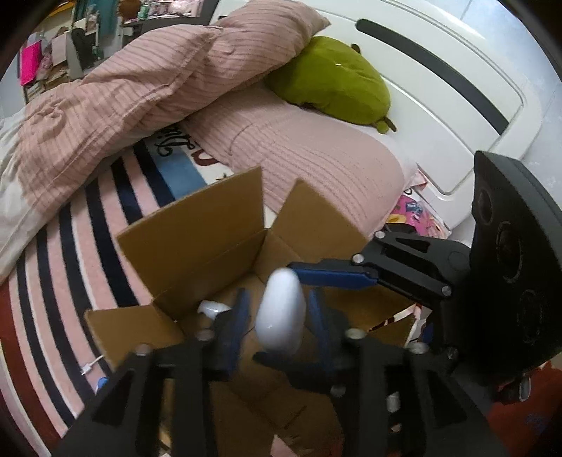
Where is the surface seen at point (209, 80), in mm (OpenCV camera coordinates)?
(-132, -294, 308)

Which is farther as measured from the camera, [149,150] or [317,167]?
[149,150]

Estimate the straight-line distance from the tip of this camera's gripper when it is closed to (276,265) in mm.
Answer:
113

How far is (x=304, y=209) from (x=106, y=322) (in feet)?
0.57

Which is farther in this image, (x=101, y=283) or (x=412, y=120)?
(x=412, y=120)

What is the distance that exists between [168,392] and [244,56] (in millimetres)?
477

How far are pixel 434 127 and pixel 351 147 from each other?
301 mm

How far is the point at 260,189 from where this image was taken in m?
0.19

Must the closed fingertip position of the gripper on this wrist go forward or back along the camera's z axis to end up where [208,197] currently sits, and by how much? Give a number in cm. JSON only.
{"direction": "forward", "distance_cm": 2.1}

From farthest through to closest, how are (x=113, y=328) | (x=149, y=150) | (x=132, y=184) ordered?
(x=149, y=150) > (x=132, y=184) > (x=113, y=328)

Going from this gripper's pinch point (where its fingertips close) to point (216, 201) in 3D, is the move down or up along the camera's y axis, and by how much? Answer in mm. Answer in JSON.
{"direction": "up", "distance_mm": 63}

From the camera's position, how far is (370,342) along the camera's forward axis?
0.229 ft

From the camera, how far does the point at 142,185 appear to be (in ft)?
1.07

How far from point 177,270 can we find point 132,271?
152 mm

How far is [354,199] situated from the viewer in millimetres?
320

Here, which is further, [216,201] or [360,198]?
[360,198]

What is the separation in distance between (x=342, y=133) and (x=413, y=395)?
46.9 centimetres

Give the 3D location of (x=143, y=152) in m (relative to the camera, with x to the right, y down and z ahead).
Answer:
(-0.292, -0.183, 0.366)

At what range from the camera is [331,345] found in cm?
7.5

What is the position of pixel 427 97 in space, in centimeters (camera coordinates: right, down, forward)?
(39.5, -37.7, 38.2)

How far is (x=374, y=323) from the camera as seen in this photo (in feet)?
0.57

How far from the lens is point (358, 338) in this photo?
0.07 meters

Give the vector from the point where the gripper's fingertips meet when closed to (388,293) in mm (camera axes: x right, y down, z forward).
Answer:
(86, 9, 21)

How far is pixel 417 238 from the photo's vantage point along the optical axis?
0.427ft

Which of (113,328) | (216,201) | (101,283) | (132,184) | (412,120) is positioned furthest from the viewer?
(412,120)

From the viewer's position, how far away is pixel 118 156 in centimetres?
34.0

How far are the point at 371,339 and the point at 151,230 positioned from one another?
14.0 centimetres
